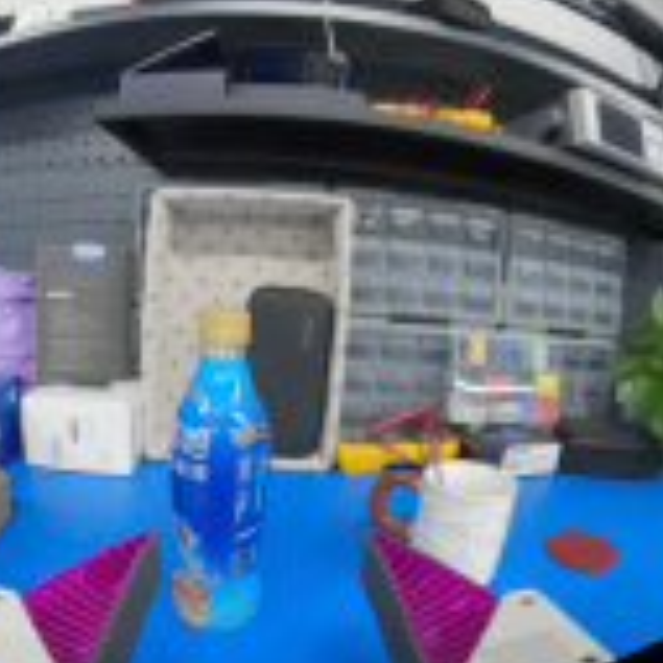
Estimate the camera's range to pixel (96, 305). [cm] The camera is separated from pixel (96, 305) by 55.9 cm.
Find the distance between pixel (321, 368) and the camera. [cm] The picture puts pixel (321, 368) at a depth of 56.5 cm.
What is the depth value of pixel (310, 347)? [cm] Pixel (310, 347) appears at a camera distance of 55.8 cm.
Pixel (221, 13) — depth? [cm] Pixel (221, 13) is at a depth of 56.1 cm.
Distance of pixel (545, 639) from the lens? [cm] In camera coordinates, pixel (545, 639) has a depth of 7.2 cm.
Depth of pixel (13, 274) from the viewer? [cm] The picture puts pixel (13, 274) at a depth of 54.3 cm.
